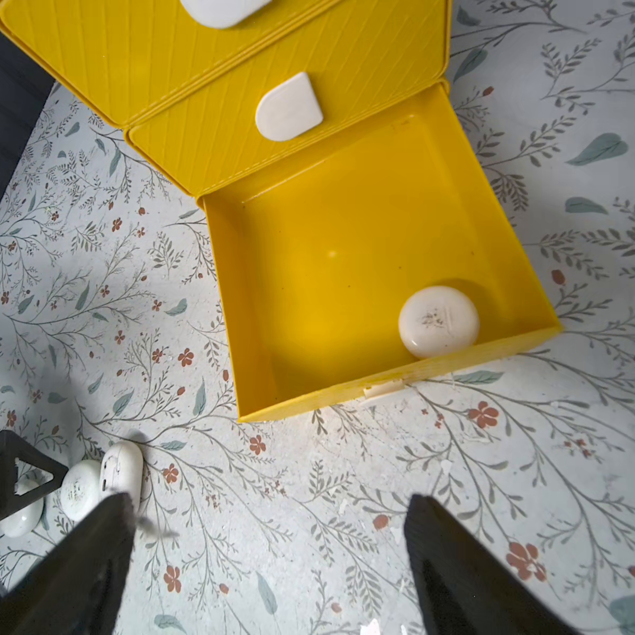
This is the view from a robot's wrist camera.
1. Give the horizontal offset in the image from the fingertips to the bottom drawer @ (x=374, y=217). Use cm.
8.2 cm right, approximately.
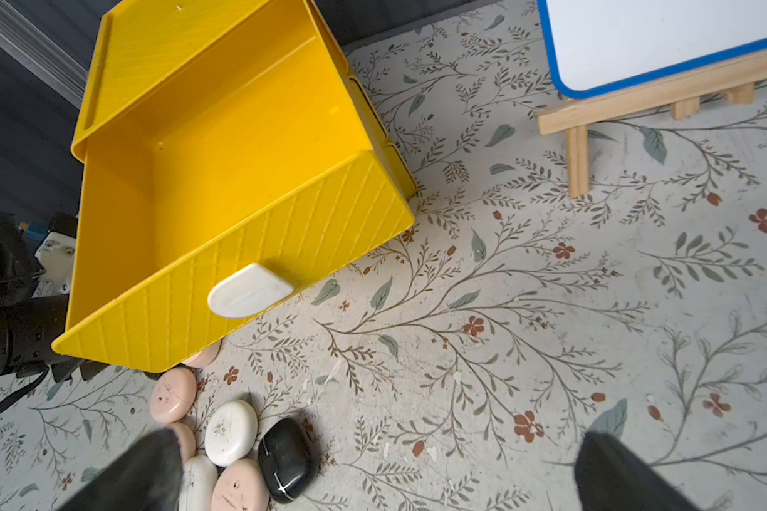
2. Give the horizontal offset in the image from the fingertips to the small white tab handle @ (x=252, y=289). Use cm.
6.7 cm left, approximately.
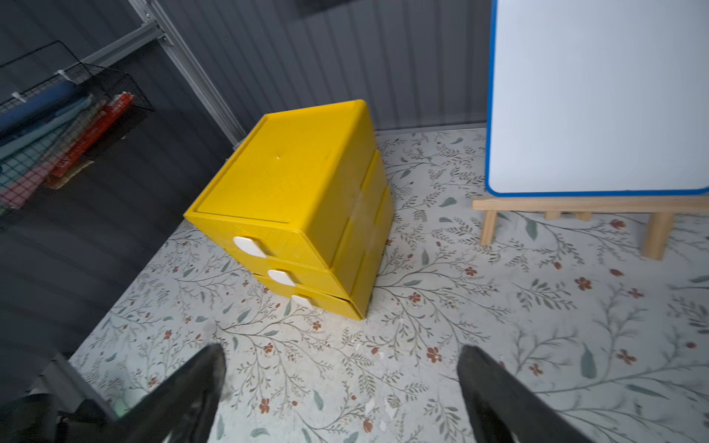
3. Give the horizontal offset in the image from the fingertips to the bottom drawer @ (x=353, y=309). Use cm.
1.2 cm right, approximately.
